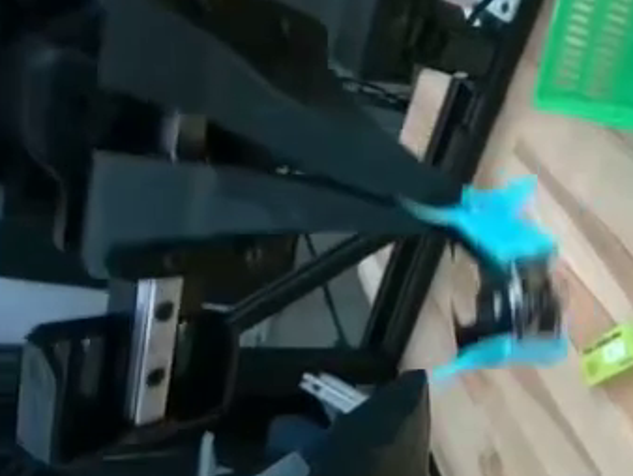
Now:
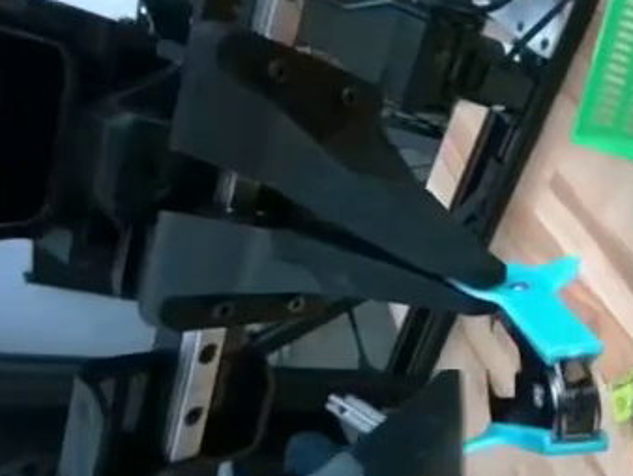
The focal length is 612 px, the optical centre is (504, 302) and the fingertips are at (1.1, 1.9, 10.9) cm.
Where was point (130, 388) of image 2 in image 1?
[85, 352]
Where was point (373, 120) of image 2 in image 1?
[317, 58]
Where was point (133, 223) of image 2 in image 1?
[70, 173]
